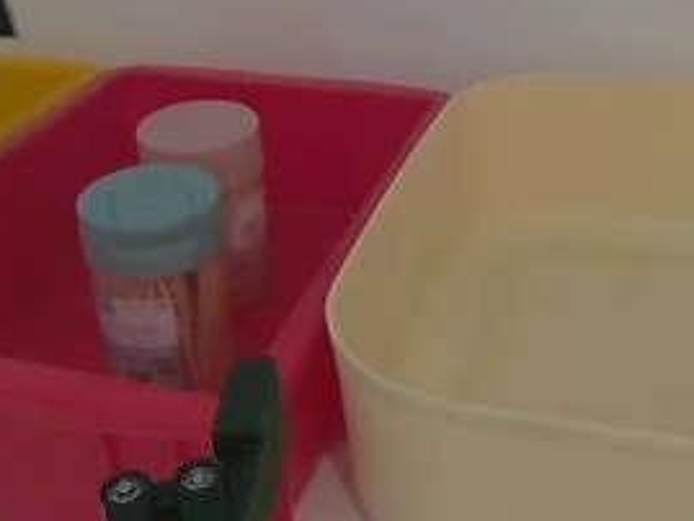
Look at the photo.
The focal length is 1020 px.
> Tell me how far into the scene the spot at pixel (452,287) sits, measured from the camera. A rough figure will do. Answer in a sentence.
It's 448 mm away.
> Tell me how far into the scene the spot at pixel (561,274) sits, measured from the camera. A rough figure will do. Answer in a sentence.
It's 461 mm away.
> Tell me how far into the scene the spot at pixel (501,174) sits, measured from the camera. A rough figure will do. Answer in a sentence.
It's 481 mm away.
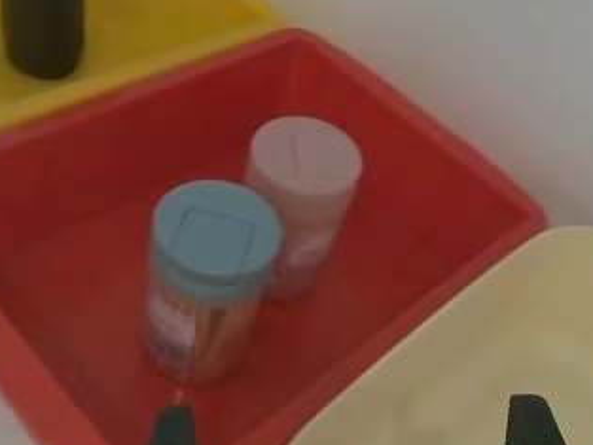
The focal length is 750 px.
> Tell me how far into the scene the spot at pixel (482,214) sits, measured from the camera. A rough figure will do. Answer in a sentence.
It's 371 mm away.
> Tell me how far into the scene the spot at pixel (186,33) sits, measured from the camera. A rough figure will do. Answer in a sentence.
It's 467 mm away.
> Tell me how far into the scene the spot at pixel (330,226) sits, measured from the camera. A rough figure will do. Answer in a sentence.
It's 334 mm away.
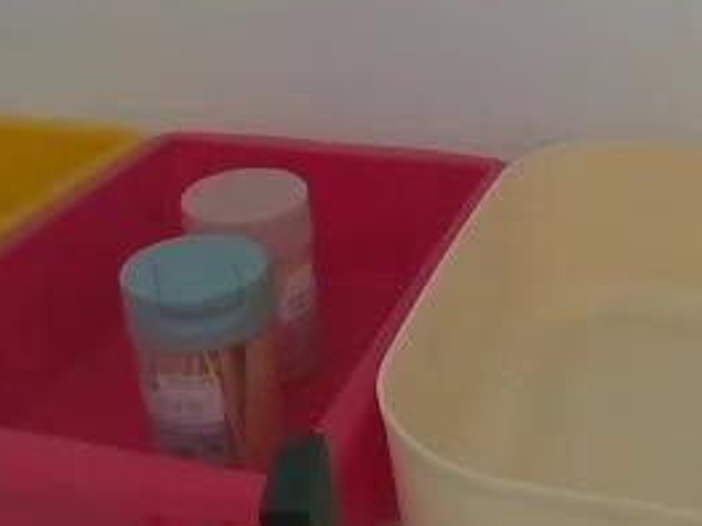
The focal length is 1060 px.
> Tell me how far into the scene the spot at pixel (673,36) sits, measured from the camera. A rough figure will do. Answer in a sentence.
It's 472 mm away.
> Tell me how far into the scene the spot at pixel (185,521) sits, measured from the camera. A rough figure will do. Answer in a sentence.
It's 296 mm away.
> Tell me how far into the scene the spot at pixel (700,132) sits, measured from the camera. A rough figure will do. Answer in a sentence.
It's 488 mm away.
